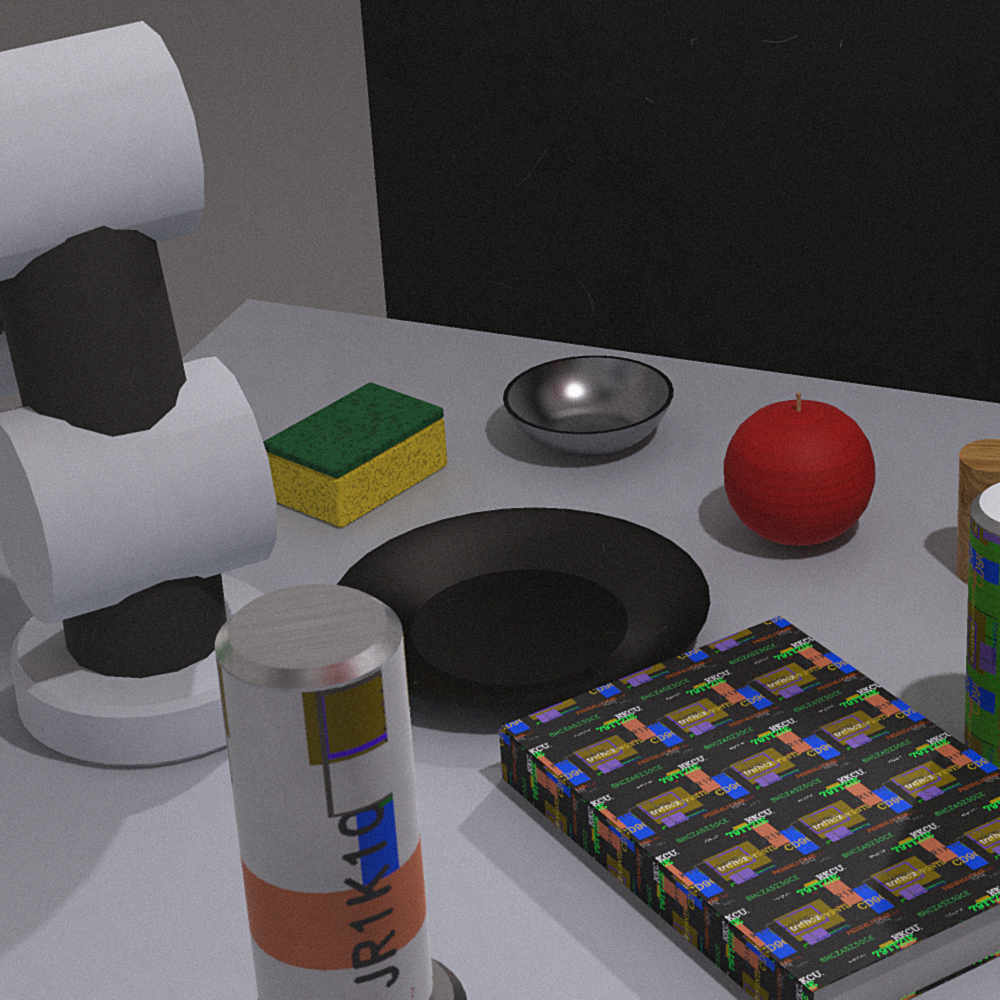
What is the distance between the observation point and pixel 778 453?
1.517m

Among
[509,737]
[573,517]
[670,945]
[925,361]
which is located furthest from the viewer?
[925,361]

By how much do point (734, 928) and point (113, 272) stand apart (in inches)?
16.45

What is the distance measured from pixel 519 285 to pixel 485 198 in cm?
6.7

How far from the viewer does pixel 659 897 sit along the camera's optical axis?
4.203 feet

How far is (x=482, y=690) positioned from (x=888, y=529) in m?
0.268

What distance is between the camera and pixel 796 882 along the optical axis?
1254 mm

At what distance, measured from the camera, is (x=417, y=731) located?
1.425 m

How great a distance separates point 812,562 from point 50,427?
1.388 feet

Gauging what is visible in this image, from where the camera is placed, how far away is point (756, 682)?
1392 millimetres

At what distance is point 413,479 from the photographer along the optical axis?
163.6 centimetres

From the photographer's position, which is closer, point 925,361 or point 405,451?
point 405,451

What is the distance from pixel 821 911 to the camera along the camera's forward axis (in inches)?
48.65

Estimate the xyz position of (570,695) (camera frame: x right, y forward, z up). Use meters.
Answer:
(0.034, 1.416, -0.095)

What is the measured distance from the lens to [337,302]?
4002 mm

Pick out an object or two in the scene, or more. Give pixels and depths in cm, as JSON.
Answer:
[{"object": "plate", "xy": [532, 604], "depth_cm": 151.4}, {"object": "sponge", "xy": [356, 453], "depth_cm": 159.8}]

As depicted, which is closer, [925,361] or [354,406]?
[354,406]

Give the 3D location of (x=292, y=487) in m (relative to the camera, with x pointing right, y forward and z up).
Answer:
(-0.115, 1.614, 0.007)
